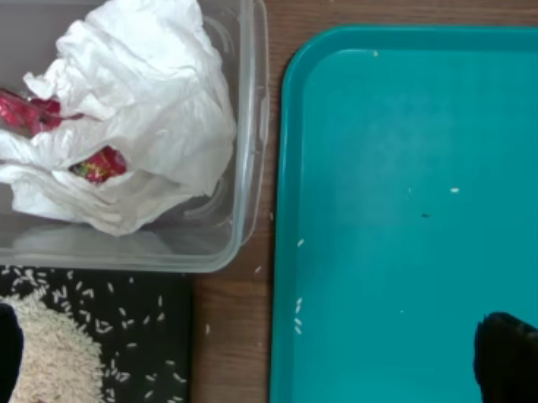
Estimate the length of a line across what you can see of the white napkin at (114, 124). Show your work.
Real size ~ 16.0 cm
Opposite edges: (12, 188), (220, 59)
Apparent size = sqrt((220 - 12)**2 + (188 - 59)**2) = 245 px
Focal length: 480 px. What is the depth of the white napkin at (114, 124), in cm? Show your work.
Distance from the camera = focal length * real size / apparent size = 480 * 16.0 / 245 = 31.3 cm
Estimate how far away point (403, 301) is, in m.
0.337
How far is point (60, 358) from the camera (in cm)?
34.8
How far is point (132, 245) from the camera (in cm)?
29.7
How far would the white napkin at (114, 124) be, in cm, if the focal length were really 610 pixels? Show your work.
Distance from the camera = focal length * real size / apparent size = 610 * 16.0 / 245 = 39.8 cm
